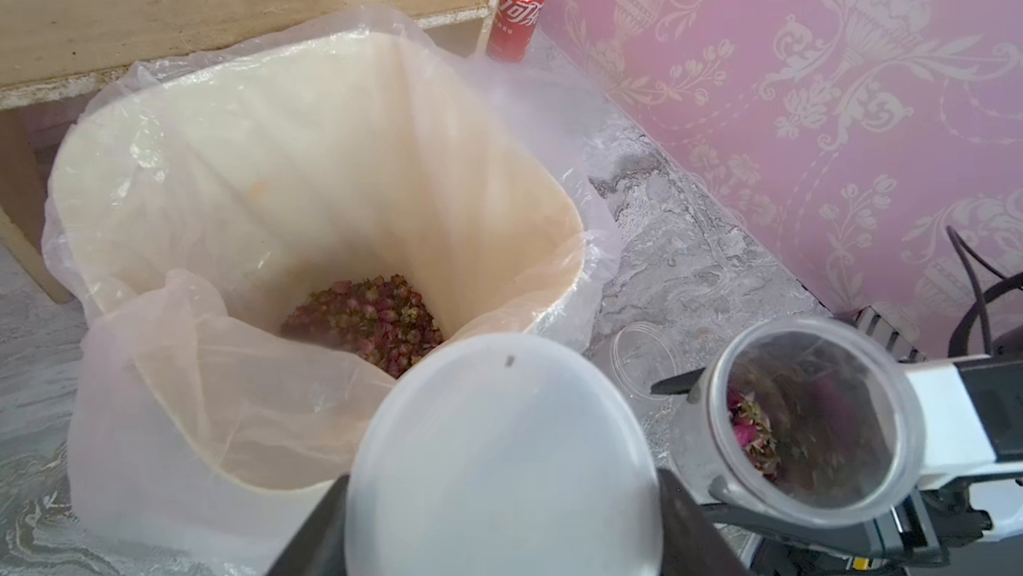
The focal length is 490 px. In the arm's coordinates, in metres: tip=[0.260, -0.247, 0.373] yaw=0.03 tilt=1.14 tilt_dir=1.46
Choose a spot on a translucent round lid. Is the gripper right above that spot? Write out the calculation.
Translucent round lid: pixel (502, 498)
Spot straight below the gripper: (507, 494)
Offset right in the image ≈ -0.005 m
Offset up in the image ≈ -0.003 m
Image right, in the arm's axes = (cos(yaw), sin(yaw)) = (cos(0.03), sin(0.03)) = (1.000, 0.030)
Image up, in the arm's axes = (-sin(yaw), cos(yaw)) = (-0.030, 1.000)
Move = offset right × image right + offset up × image up = -0.005 × (1.000, 0.030) + (-0.003) × (-0.030, 1.000) = (-0.005, -0.003) m
New position = tip + move = (0.260, -0.247) + (-0.005, -0.003) = (0.255, -0.250) m
Distance to move = √((-0.005)² + (-0.003)²) = 0.006 m
Lined up (within 0.02 m)? 0.006 < 0.02, so yes
